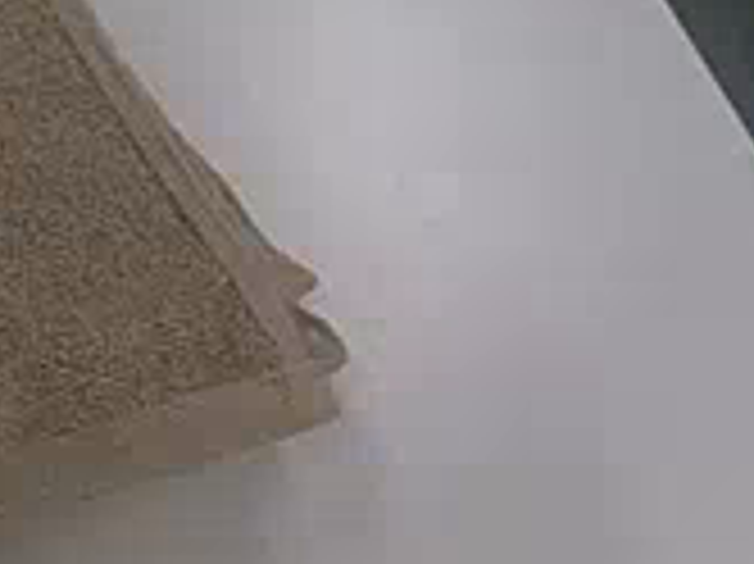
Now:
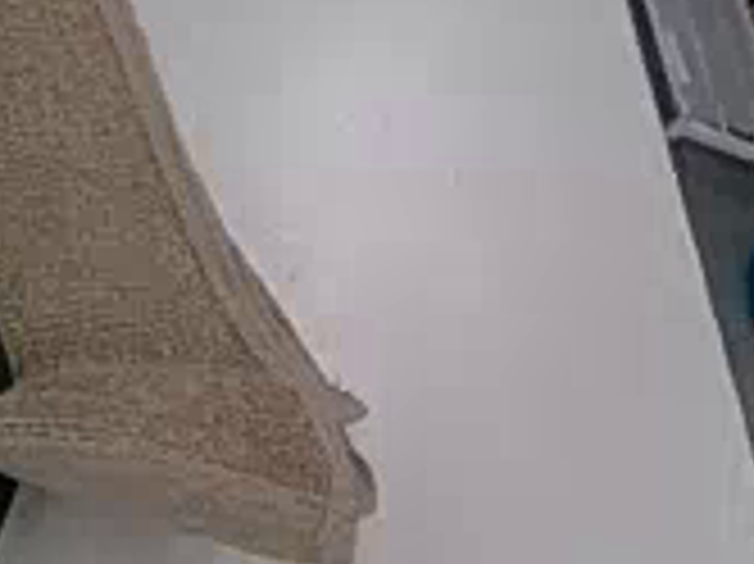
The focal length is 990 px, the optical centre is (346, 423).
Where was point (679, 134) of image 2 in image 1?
out of view
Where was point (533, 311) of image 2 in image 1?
[497, 78]
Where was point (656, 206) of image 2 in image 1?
out of view
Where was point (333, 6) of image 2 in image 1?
out of view
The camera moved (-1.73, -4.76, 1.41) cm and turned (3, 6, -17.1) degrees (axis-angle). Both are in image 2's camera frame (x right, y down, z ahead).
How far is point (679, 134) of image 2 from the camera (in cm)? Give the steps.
Match in image 1: out of view, so can't triangulate
Depth ≈ 195.0 cm
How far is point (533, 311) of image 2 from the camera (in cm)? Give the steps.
Match in image 1: (497, 78)
Lens distortion: small
Without the rotation = (497, 78) rotated by (-3, -6, 17.1) degrees = (476, 182)
Shift in y = 182 - 311 = -129 px
Pixels from centre = 182 - 423 = -241 px
Depth = (focal length * move down - pixels from centre * move ahead) / shift = (990 * (-4.76) - (-241) * 1.41) / (-129) = (-4712.4 - (-339.81)) / (-129) = -4372.59 / (-129) = 33.9 cm
